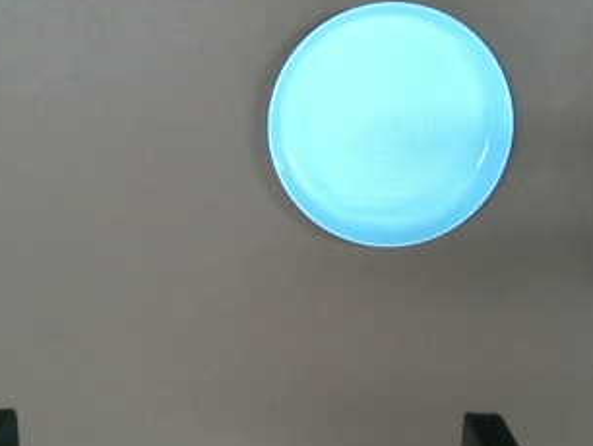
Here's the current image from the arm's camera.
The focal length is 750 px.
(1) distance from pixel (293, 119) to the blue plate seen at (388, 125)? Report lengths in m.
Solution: 0.074
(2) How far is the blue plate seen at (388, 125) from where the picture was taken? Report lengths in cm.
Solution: 57.9
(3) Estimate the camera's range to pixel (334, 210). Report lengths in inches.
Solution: 23.2
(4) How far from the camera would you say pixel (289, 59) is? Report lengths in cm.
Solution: 55.6
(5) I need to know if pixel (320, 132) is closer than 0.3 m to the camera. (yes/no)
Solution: no
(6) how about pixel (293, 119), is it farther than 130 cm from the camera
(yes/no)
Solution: no
